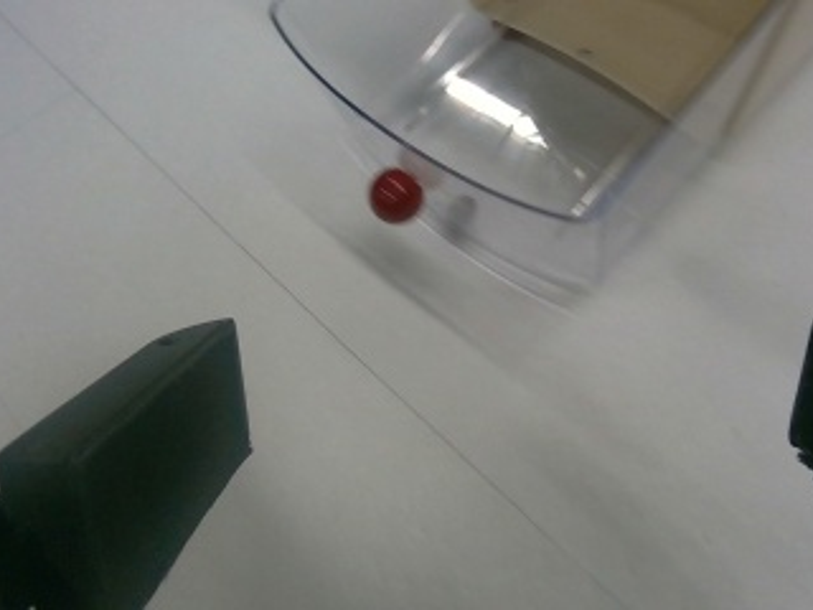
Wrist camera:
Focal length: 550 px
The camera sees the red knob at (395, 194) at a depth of 6 in.
